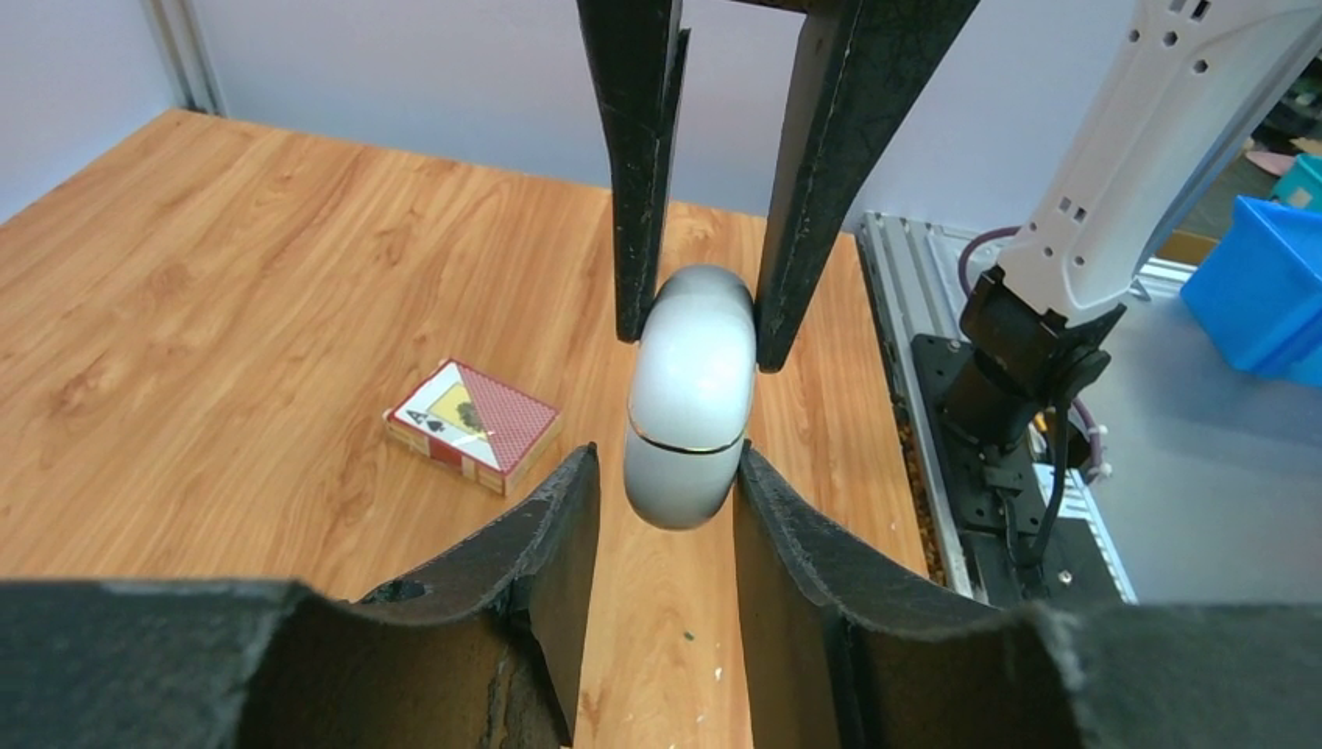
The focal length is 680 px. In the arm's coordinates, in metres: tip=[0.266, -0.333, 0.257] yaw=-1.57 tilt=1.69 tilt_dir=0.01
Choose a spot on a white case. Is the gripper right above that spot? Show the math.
White case: pixel (688, 409)
Spot straight below the gripper: (666, 459)
Error right in the picture ~ -0.001 m
Error up in the picture ~ -0.017 m (measured in the arm's xy plane; from this camera angle, the point appears above the landing spot)
Picture right, in the arm's axes = (cos(yaw), sin(yaw)) = (cos(-1.57), sin(-1.57)) = (0.001, -1.000)
Picture up, in the arm's axes = (-sin(yaw), cos(yaw)) = (1.000, 0.001)
Move = error right * picture right + error up * picture up = -0.001 * (0.001, -1.000) + (-0.017) * (1.000, 0.001) = (-0.017, 0.001) m
Goal = tip + move = (0.266, -0.333) + (-0.017, 0.001) = (0.249, -0.332) m
Distance to move = sqrt((-0.017)**2 + 0.001**2) = 0.017 m
Lined up (within 0.02 m)? 0.017 < 0.02, so yes
